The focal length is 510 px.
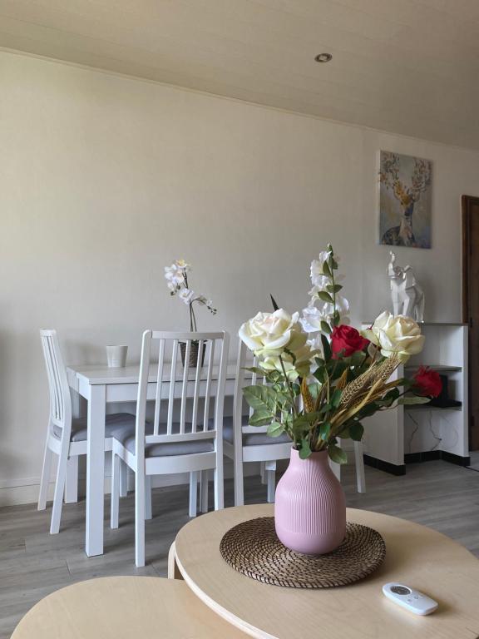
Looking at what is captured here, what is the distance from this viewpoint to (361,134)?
393cm

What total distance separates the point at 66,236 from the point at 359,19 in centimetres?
198

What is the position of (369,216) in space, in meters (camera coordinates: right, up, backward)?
(1.01, 0.79, -3.96)

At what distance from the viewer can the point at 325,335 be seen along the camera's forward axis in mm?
1032

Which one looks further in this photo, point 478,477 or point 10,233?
point 478,477

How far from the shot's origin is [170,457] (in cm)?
224

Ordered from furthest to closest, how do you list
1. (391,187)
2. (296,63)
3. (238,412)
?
(391,187) → (296,63) → (238,412)

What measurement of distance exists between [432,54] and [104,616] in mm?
3140

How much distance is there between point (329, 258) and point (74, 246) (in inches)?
94.5

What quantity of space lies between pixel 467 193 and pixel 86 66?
10.5 ft

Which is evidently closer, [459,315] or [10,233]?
[10,233]

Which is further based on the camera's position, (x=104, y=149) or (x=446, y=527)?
(x=104, y=149)

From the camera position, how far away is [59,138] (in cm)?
302

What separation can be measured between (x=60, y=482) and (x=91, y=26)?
2.32 meters

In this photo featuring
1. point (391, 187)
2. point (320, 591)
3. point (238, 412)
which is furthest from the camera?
point (391, 187)

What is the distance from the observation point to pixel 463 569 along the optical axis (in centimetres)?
105

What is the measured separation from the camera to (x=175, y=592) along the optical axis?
1090 mm

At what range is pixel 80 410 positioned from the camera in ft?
9.94

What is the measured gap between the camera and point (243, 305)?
3498 millimetres

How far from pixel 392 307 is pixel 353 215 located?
0.77 meters

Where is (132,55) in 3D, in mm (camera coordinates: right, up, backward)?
(-612, 1513, -2934)

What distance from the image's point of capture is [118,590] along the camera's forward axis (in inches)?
43.1

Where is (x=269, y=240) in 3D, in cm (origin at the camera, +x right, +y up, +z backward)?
(21, 55, -360)
